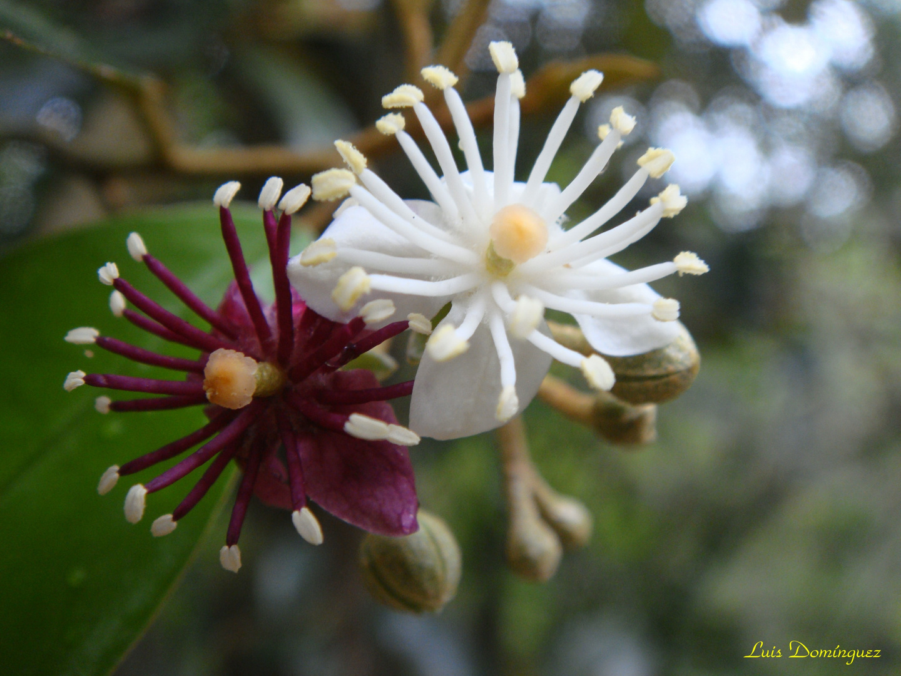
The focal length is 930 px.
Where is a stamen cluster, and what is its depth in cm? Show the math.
Pixel: (493, 255)
Edges: (313, 198), (677, 302)
Span in the image = √((677 - 313)² + (302 - 198)²) = 379 px
True span ≈ 1.8 cm
Distance from the camera = focal length × true span / span in the image = 930 × 1.8 / 379 = 4.4 cm
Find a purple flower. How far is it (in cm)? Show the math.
Pixel: (264, 394)
Edges: (107, 264), (410, 532)
Span in the image = √((410 - 107)² + (532 - 264)²) = 405 px
True span ≈ 2.0 cm
Distance from the camera = focal length × true span / span in the image = 930 × 2.0 / 405 = 4.6 cm
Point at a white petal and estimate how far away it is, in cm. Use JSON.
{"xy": [329, 271], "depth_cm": 4.3}
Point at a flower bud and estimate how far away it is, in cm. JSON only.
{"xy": [413, 567], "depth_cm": 5.0}
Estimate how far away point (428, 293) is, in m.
0.043
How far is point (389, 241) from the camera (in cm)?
4.6
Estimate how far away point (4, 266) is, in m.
0.060
